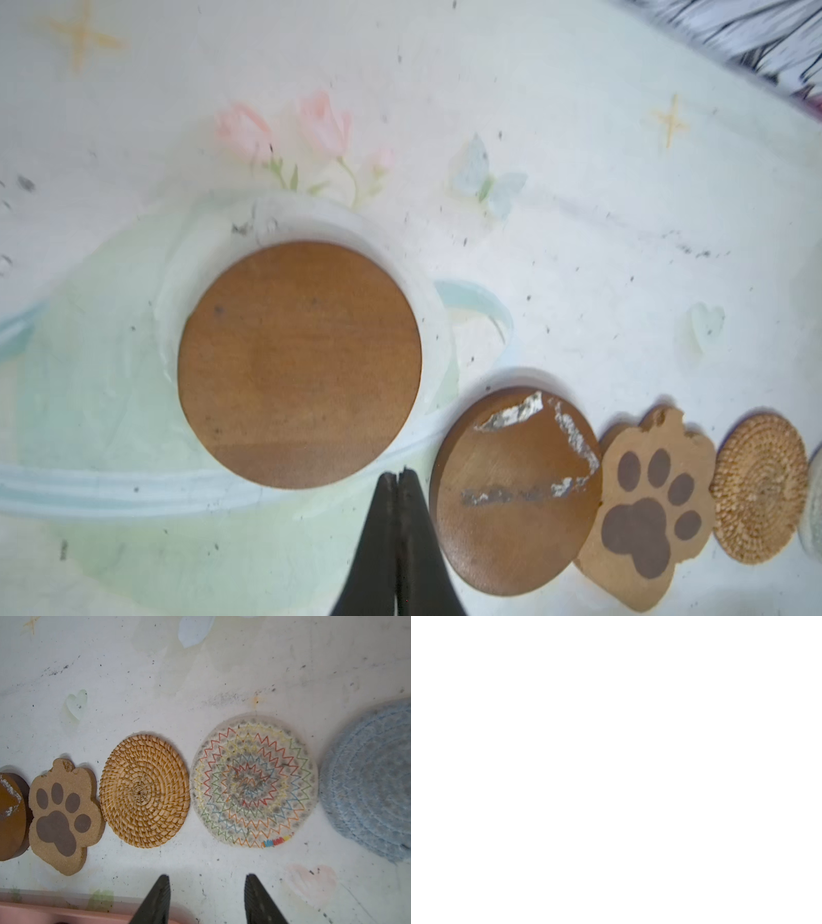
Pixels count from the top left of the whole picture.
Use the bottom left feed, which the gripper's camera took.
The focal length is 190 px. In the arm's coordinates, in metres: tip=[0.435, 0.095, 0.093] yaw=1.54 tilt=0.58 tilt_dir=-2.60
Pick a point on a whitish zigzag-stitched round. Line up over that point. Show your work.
Whitish zigzag-stitched round: pixel (254, 784)
Where the gripper would land: (233, 838)
Offset right in the image: about 0.018 m
Offset up in the image: about 0.044 m
Image right, in the arm's axes = (cos(yaw), sin(yaw)) = (cos(1.54), sin(1.54)) = (0.031, 1.000)
Image up, in the arm's axes = (-sin(yaw), cos(yaw)) = (-1.000, 0.031)
Move = offset right * image right + offset up * image up = 0.018 * (0.031, 1.000) + 0.044 * (-1.000, 0.031) = (-0.043, 0.019) m
New position = tip + move = (0.435, 0.095) + (-0.043, 0.019) = (0.392, 0.114) m
Length of the move = sqrt((-0.043)^2 + 0.019^2) = 0.047 m
Lined up before the move (within 0.02 m)? 0.047 >= 0.02, so no
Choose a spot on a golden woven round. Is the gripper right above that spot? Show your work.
Golden woven round: pixel (144, 791)
Where the gripper would land: (233, 838)
Offset right in the image: about -0.089 m
Offset up in the image: about 0.036 m
Image right, in the arm's axes = (cos(yaw), sin(yaw)) = (cos(1.54), sin(1.54)) = (0.031, 1.000)
Image up, in the arm's axes = (-sin(yaw), cos(yaw)) = (-1.000, 0.031)
Move = offset right * image right + offset up * image up = -0.089 * (0.031, 1.000) + 0.036 * (-1.000, 0.031) = (-0.039, -0.088) m
New position = tip + move = (0.435, 0.095) + (-0.039, -0.088) = (0.396, 0.007) m
Length of the move = sqrt((-0.039)^2 + (-0.088)^2) = 0.096 m
Lined up (within 0.02 m)? 0.096 >= 0.02, so no
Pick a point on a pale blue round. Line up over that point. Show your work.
Pale blue round: pixel (405, 784)
Where the gripper would land: (233, 838)
Offset right in the image: about 0.118 m
Offset up in the image: about 0.045 m
Image right, in the arm's axes = (cos(yaw), sin(yaw)) = (cos(1.54), sin(1.54)) = (0.031, 1.000)
Image up, in the arm's axes = (-sin(yaw), cos(yaw)) = (-1.000, 0.031)
Move = offset right * image right + offset up * image up = 0.118 * (0.031, 1.000) + 0.045 * (-1.000, 0.031) = (-0.041, 0.119) m
New position = tip + move = (0.435, 0.095) + (-0.041, 0.119) = (0.394, 0.214) m
Length of the move = sqrt((-0.041)^2 + 0.119^2) = 0.126 m
Lined up before the move (within 0.02 m)? 0.126 >= 0.02, so no
